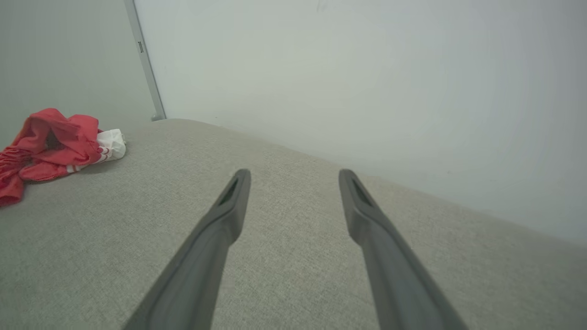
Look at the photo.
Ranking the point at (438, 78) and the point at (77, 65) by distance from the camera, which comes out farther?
The point at (77, 65)

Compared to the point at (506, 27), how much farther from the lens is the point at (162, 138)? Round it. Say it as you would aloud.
Six inches

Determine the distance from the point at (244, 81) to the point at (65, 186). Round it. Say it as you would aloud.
Eighteen inches

